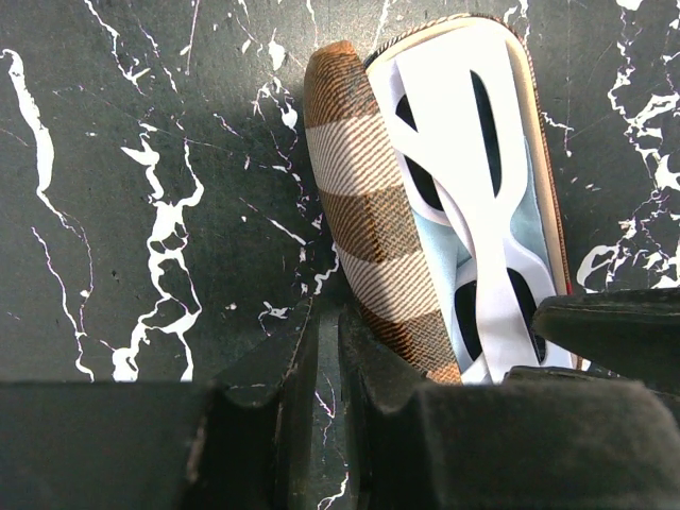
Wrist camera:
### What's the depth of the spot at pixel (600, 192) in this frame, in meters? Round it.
0.18 m.

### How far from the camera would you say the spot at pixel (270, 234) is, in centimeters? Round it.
17 cm.

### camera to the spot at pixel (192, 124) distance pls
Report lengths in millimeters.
155 mm.

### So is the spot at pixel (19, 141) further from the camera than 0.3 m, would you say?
No.

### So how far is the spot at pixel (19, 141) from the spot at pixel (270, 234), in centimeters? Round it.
10 cm.

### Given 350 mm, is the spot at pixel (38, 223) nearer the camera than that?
Yes.

